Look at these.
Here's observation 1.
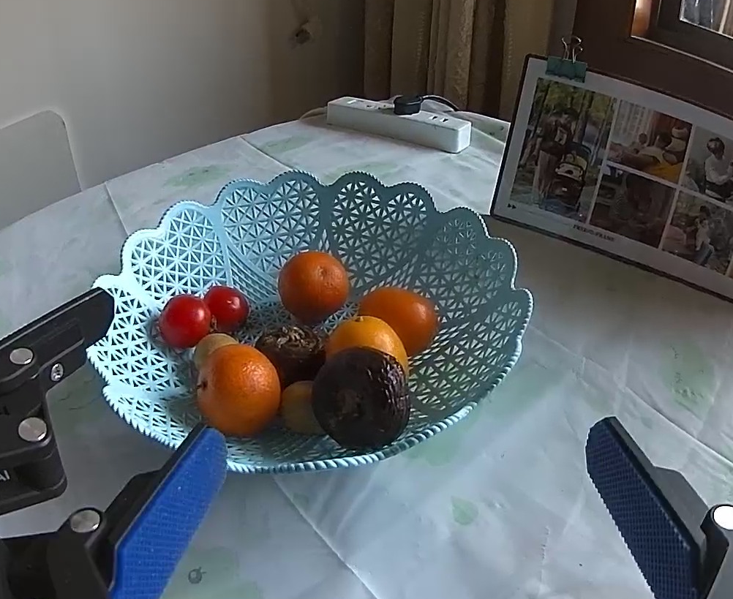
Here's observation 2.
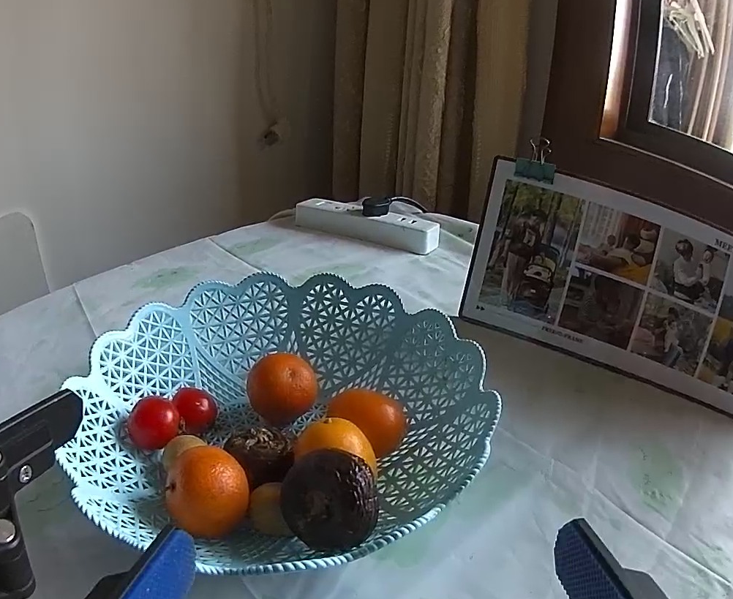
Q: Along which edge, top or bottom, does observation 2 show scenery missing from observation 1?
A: Top
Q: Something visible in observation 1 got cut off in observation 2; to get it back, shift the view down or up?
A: Down
